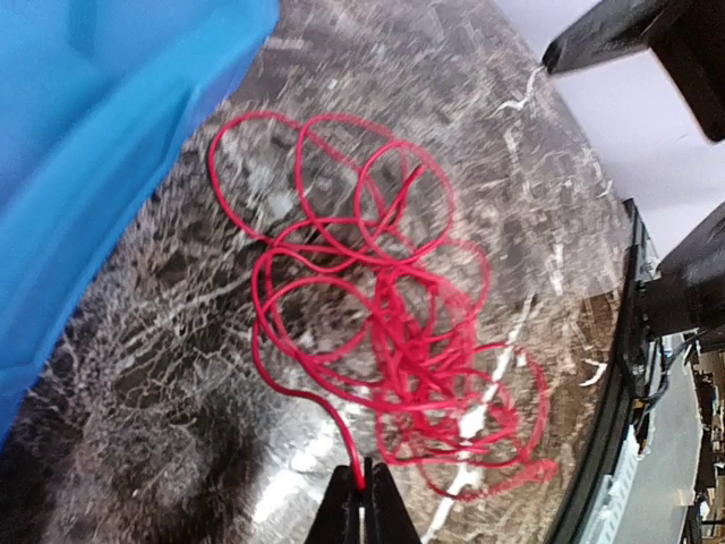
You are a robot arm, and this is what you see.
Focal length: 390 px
Relative to the camera, the surface at (x=374, y=275) sits at a depth of 16.1 centimetres.
Along the camera's viewing axis, the surface at (x=238, y=52) is 8.5 centimetres out.
In this image, the depth of the surface at (x=560, y=375) is roughly 22.6 centimetres.
The depth at the surface at (x=293, y=322) is 13.6 centimetres.
The surface at (x=631, y=213) is at a depth of 44.4 centimetres.
From the look of it, the surface at (x=124, y=263) is 10.8 centimetres from the camera.
From where the picture was taken, the surface at (x=597, y=464) is about 23.6 centimetres away.
